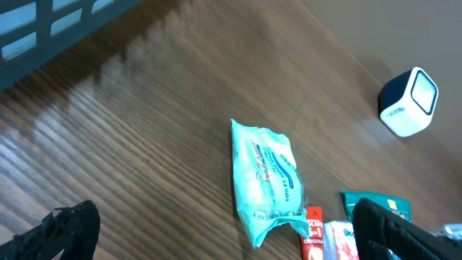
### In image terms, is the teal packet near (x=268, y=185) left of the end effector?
No.

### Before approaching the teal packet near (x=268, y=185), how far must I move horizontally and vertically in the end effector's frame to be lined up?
Right by 3.3 cm and down by 6.3 cm.

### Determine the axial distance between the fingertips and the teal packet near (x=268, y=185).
9.5 cm.

